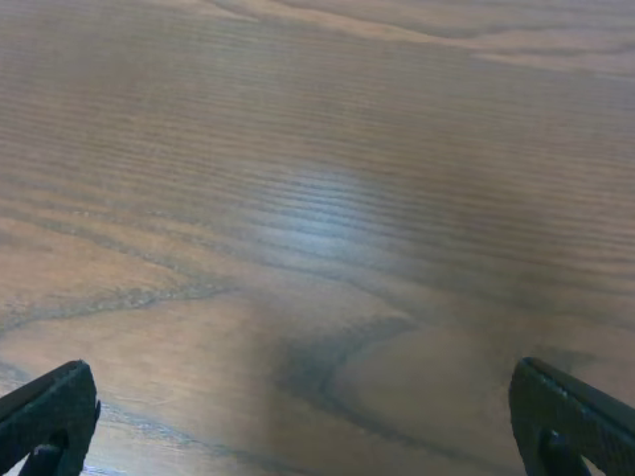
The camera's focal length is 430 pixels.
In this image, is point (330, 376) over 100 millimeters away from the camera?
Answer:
yep
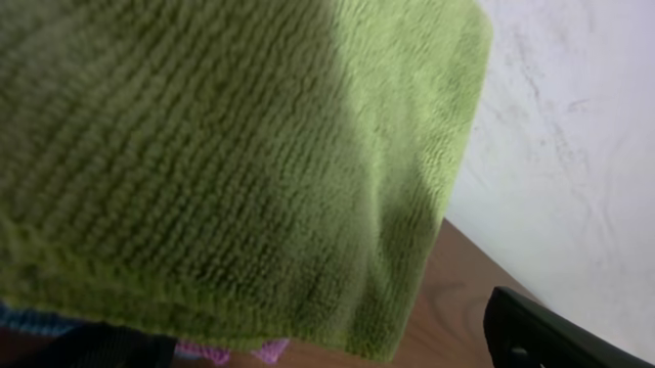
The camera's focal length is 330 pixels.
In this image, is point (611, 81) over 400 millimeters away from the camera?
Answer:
nope
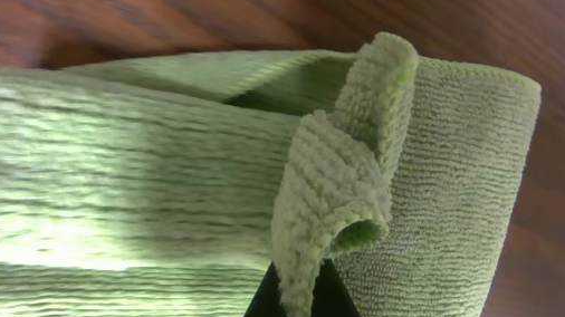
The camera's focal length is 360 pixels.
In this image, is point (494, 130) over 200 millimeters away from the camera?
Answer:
nope
